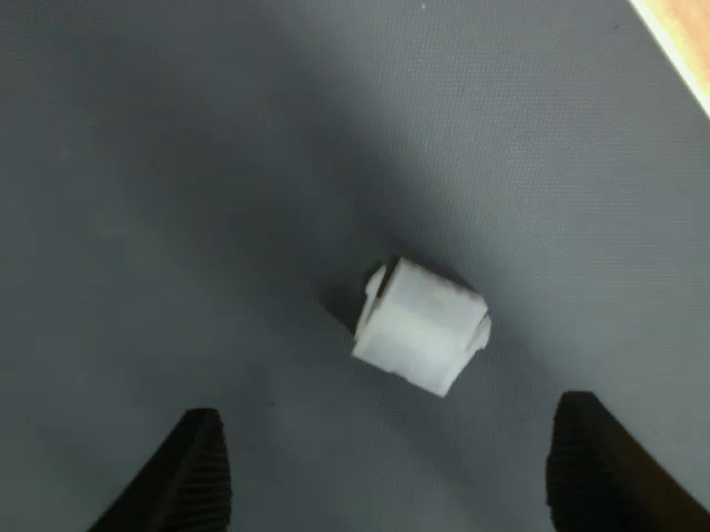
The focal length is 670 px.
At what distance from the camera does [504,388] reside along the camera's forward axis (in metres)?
0.169

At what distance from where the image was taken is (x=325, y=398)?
17.2cm

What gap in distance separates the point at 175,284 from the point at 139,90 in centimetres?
4.6

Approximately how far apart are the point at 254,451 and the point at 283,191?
0.227ft

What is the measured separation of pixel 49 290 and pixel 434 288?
0.095m

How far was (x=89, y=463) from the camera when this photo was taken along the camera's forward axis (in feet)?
0.589

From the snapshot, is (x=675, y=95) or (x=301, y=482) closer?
(x=675, y=95)

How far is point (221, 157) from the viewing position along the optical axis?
6.20 inches

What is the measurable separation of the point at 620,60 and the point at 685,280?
5.4cm

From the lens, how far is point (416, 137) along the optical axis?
0.155 metres

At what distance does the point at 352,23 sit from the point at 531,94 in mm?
43

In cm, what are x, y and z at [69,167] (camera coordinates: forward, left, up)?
(16.0, 6.7, 2.3)

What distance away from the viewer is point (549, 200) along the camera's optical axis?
6.18 inches

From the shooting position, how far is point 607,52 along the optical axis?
0.149m

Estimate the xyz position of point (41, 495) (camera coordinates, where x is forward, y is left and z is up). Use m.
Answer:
(0.183, 0.084, -0.062)

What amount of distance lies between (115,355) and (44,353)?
1.8cm

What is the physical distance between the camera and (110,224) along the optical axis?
6.40 inches

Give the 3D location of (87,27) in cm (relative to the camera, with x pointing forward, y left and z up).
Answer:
(15.2, 6.0, 5.3)

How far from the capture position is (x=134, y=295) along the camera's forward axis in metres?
0.167

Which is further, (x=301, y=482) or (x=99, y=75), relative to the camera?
(x=301, y=482)

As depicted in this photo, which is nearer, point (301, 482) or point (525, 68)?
point (525, 68)
